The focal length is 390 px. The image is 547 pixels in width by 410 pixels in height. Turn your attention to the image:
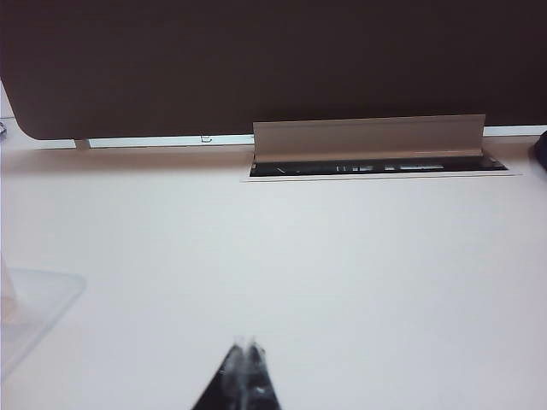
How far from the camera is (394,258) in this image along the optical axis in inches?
15.23

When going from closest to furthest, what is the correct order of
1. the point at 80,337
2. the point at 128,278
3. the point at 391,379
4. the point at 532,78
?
the point at 391,379, the point at 80,337, the point at 128,278, the point at 532,78

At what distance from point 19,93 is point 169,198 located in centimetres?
33.1

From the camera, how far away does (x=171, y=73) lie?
23.48 inches

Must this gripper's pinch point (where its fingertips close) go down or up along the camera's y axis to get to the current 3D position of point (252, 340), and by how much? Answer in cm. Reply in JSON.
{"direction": "down", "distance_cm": 7.1}

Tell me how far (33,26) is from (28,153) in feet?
0.884

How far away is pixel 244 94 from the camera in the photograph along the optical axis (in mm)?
608

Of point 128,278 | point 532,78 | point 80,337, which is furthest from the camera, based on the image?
point 532,78

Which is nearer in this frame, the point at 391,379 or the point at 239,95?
the point at 391,379

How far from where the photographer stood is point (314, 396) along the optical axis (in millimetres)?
261

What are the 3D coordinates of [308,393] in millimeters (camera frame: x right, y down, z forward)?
(21, 128, 264)

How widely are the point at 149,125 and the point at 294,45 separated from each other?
269 mm

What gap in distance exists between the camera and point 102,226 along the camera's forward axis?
47.8 cm

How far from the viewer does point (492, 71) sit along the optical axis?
572mm

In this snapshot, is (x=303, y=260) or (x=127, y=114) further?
(x=127, y=114)

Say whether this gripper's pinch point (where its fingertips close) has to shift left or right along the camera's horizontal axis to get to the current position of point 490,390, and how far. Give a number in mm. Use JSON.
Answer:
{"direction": "right", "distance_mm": 149}

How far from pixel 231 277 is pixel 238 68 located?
1.136 feet

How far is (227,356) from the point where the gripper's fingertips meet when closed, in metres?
0.217

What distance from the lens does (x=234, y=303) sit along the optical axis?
1.134 feet

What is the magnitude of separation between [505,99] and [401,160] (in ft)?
0.593

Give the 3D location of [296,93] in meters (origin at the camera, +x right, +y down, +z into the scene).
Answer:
(0.028, -0.171, 0.604)

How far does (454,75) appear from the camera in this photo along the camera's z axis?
579mm

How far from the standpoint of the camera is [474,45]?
554mm

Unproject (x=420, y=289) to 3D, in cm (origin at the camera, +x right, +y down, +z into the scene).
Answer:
(12.7, 7.6, 34.7)

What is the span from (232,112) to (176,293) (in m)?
0.351

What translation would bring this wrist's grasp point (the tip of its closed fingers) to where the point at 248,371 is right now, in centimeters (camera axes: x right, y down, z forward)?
(-1.3, 8.4, 18.6)
